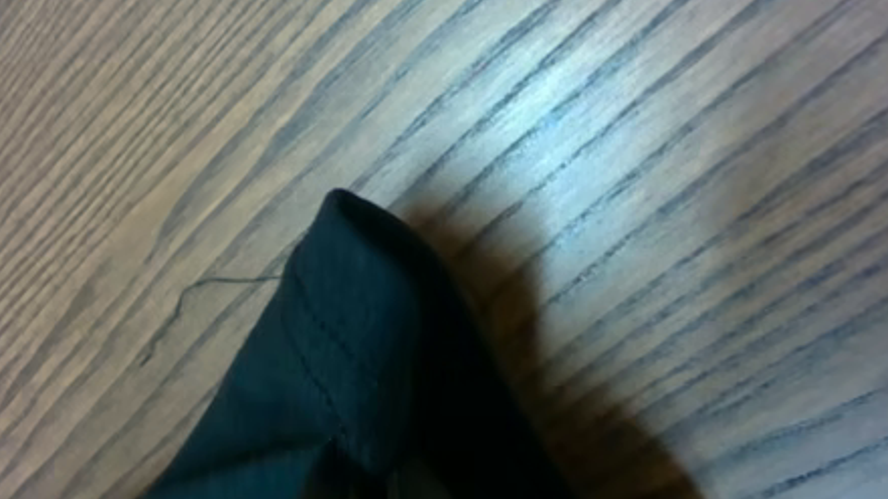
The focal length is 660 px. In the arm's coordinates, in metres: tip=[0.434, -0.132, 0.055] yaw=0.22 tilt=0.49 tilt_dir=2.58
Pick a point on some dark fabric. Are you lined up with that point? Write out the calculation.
Dark fabric: at (362, 384)
Where the gripper would land: (464, 363)
Offset right in the picture ≈ -0.022 m
Offset up in the picture ≈ -0.005 m
Picture right, in the arm's axes = (cos(yaw), sin(yaw)) = (cos(0.22), sin(0.22)) = (0.976, 0.218)
Picture up, in the arm's axes = (-sin(yaw), cos(yaw)) = (-0.218, 0.976)
Move = offset right × picture right + offset up × picture up = -0.022 × (0.976, 0.218) + (-0.005) × (-0.218, 0.976) = (-0.020, -0.010) m
New position = tip + move = (0.434, -0.132) + (-0.020, -0.010) = (0.414, -0.142) m
Distance to move = √((-0.020)² + (-0.010)²) = 0.022 m
Lined up (within 0.02 m)? 0.022 ≥ 0.02, so no
